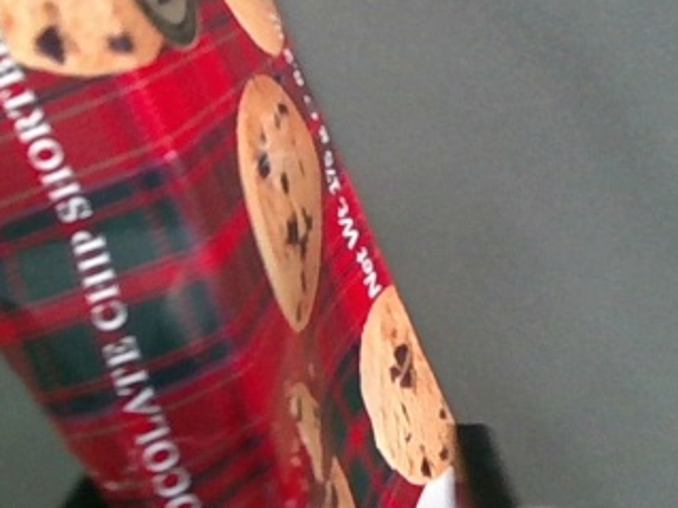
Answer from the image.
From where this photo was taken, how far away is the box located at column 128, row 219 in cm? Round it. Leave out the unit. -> 9
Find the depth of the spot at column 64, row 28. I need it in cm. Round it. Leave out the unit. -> 9
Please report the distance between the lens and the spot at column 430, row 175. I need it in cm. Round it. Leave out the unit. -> 17
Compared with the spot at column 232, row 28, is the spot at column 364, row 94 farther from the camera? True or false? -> True.
